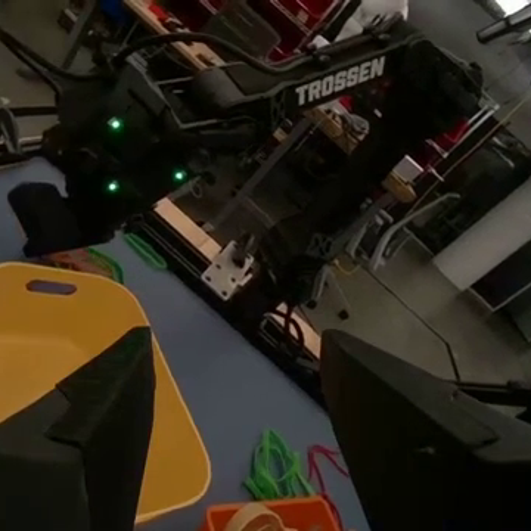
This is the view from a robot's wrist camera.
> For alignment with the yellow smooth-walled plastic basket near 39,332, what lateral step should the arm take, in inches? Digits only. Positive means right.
-6.1
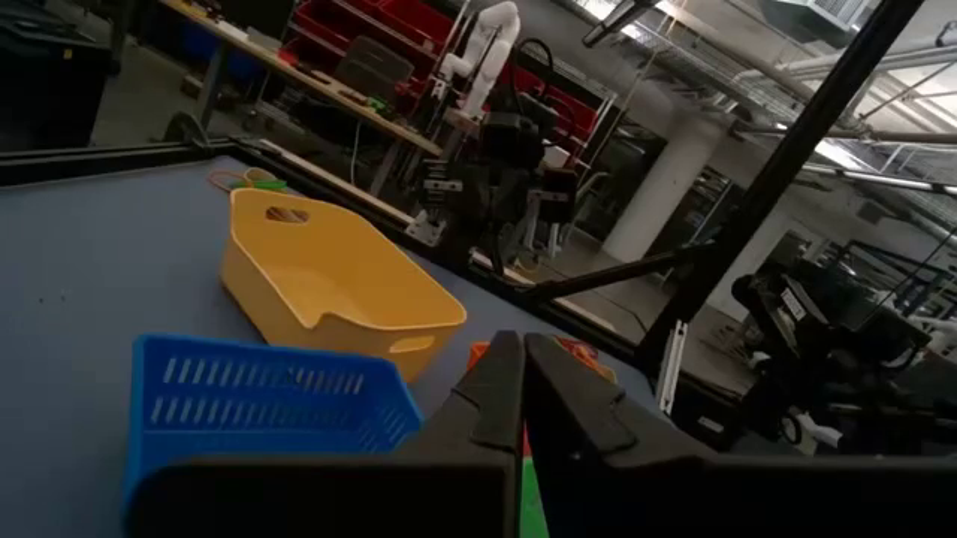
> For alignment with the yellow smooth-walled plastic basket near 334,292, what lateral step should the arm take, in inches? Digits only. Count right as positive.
-6.5
